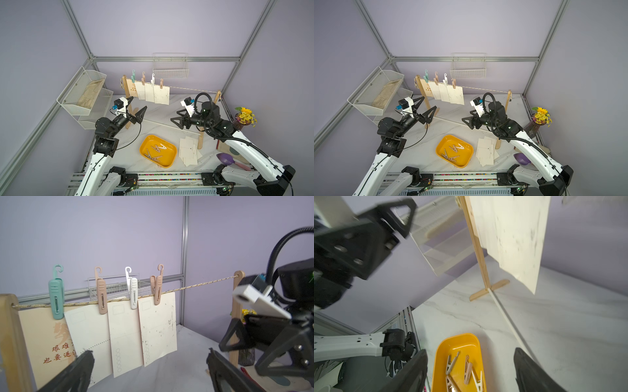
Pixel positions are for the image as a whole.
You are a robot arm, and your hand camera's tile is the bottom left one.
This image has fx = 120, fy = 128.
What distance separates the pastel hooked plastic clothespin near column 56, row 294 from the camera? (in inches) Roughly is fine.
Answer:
6 in
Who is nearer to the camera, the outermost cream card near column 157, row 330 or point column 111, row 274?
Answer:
The outermost cream card near column 157, row 330
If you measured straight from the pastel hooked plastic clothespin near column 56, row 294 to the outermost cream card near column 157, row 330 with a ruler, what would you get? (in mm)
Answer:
189 mm
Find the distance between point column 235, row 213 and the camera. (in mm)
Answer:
650 mm
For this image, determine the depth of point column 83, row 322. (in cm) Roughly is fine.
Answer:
18 cm
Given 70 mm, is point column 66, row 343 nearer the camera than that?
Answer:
No
